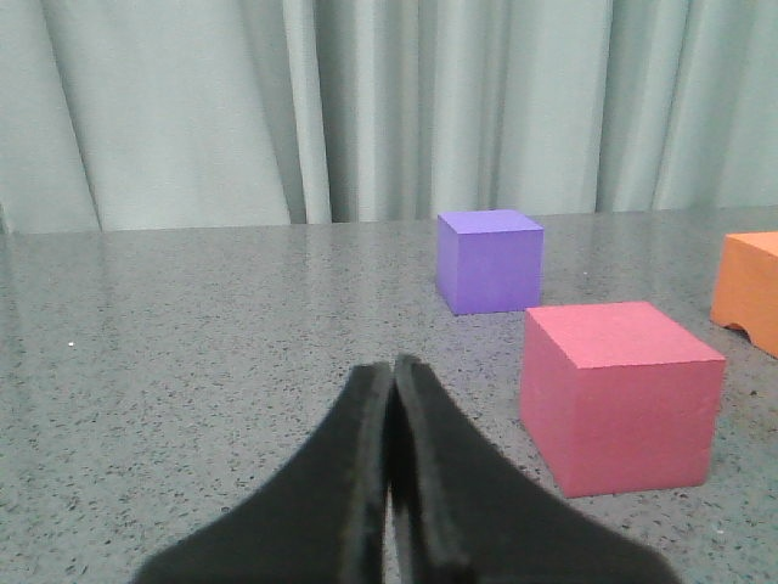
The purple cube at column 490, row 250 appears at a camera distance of 40 cm.
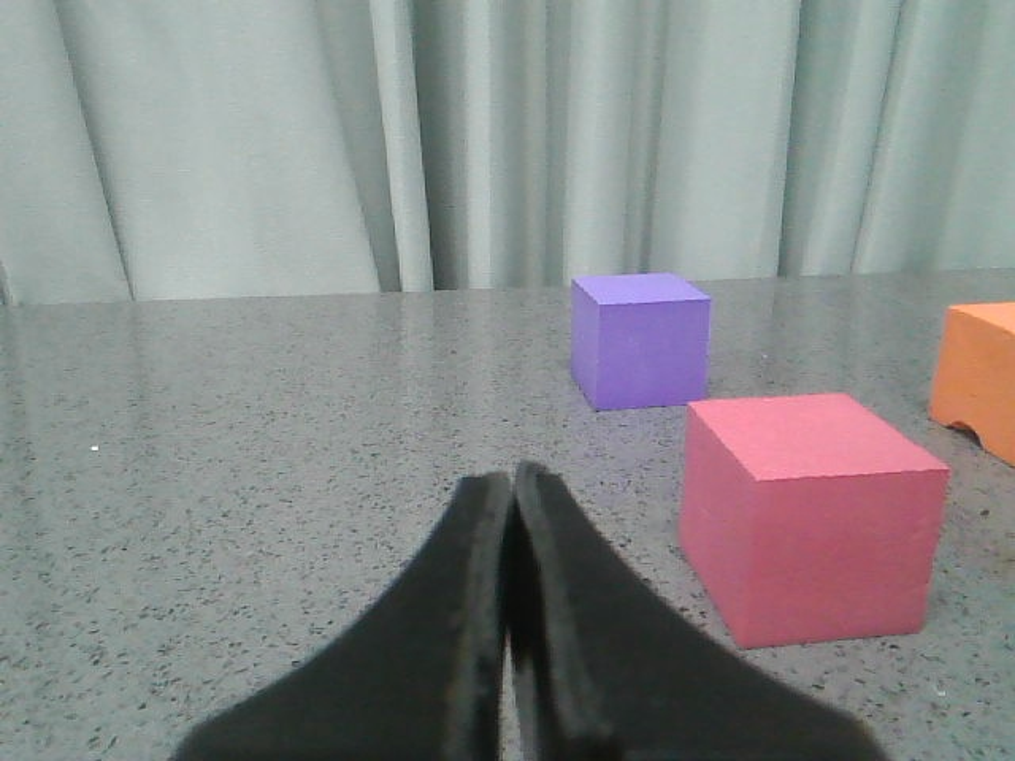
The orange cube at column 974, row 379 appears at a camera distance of 37 cm.
